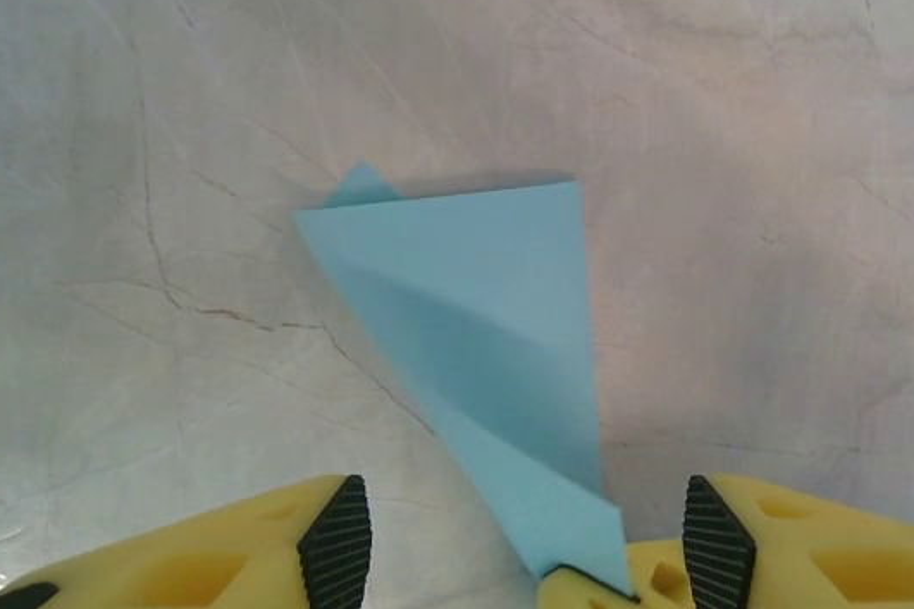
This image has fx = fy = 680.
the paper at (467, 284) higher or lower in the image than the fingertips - Higher.
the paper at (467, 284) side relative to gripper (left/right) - Left.
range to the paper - 18.8 cm.
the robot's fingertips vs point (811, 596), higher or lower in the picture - Higher.
